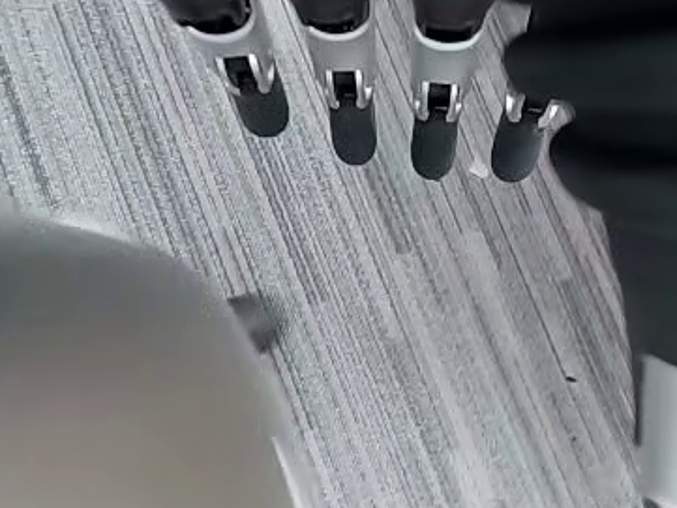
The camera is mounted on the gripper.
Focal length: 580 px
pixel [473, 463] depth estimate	0.64 m
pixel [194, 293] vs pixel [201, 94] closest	pixel [194, 293]
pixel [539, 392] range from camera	0.69 m
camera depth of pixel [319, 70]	0.16 m
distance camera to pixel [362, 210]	0.71 m
